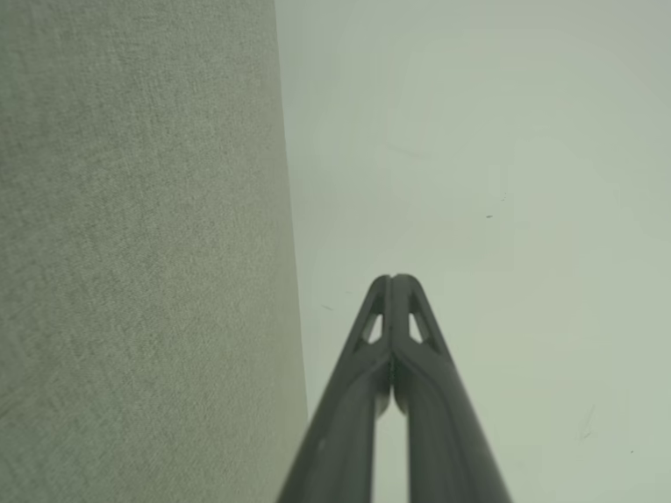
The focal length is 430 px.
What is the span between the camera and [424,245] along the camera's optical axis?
615 millimetres

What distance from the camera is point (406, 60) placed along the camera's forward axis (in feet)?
1.642

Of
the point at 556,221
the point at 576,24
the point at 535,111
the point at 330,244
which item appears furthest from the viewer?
the point at 330,244

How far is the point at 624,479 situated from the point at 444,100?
0.736 m

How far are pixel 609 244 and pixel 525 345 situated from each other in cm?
21.0

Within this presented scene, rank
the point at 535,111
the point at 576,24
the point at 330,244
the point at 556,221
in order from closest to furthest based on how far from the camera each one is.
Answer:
1. the point at 576,24
2. the point at 535,111
3. the point at 556,221
4. the point at 330,244

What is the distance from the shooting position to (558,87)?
0.477 metres

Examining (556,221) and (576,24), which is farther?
(556,221)

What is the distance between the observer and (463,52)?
0.484 metres

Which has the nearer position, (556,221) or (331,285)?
(556,221)

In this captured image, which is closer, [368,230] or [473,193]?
[473,193]

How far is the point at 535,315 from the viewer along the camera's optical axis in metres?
0.630

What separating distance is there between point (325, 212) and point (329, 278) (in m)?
0.113

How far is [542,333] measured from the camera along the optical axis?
640 millimetres

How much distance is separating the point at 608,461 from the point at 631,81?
2.084ft

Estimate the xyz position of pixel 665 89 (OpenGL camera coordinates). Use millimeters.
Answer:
(384, 190, -446)

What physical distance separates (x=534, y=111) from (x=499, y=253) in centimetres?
20.3

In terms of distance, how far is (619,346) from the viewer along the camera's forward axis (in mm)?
614

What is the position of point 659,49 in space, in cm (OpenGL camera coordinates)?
(36.5, 23.0, -43.0)

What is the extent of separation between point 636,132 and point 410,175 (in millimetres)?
286

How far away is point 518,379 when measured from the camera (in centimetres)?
68.9

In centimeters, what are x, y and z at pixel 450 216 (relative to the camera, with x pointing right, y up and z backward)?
(16.1, 5.0, -58.5)

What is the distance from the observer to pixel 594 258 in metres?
0.564
